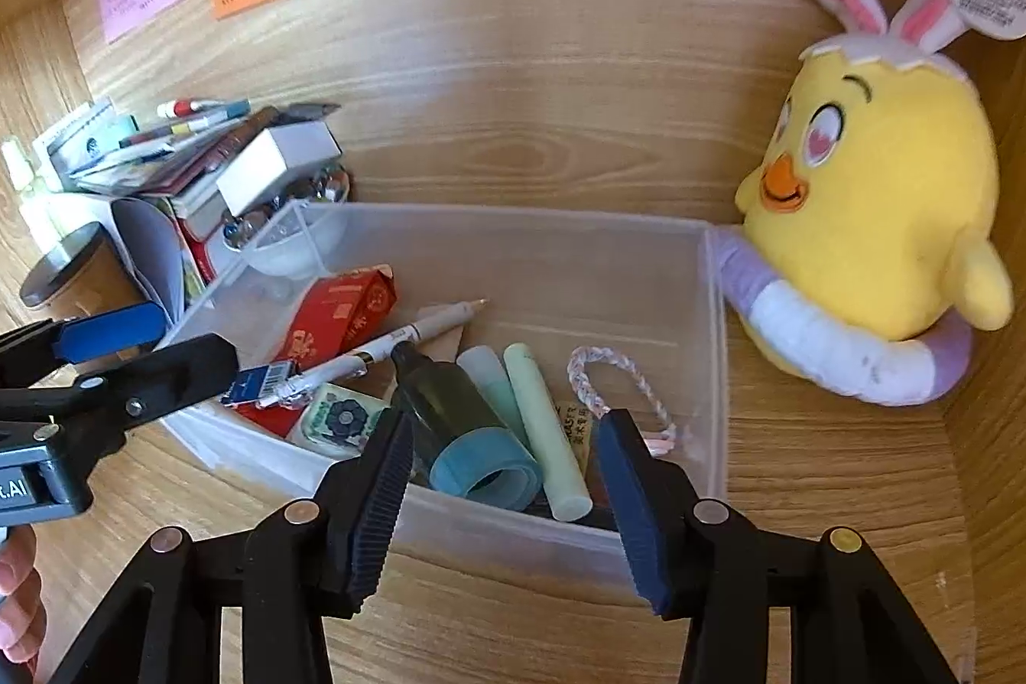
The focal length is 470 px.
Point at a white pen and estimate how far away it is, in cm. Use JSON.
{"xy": [457, 314], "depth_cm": 27.6}
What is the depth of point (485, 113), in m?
0.308
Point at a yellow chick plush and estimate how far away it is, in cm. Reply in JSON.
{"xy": [861, 265], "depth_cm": 14.6}
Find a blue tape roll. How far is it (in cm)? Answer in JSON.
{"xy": [487, 452], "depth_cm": 16.2}
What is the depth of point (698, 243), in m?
0.220
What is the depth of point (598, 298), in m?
0.264
